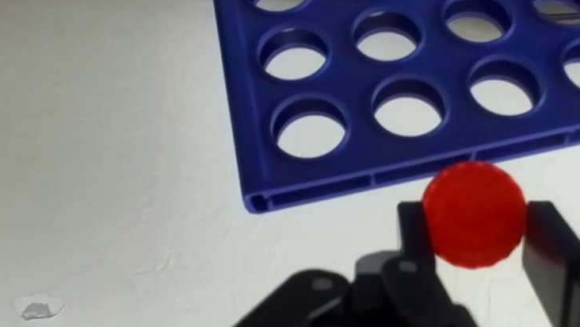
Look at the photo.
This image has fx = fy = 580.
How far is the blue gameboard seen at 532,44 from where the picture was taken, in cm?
20.0cm.
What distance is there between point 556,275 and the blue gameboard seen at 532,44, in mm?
100mm.
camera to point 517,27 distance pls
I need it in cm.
20.4cm.
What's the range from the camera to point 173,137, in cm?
37.6cm.
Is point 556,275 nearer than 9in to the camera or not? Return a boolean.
True
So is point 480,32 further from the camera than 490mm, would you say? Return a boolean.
False
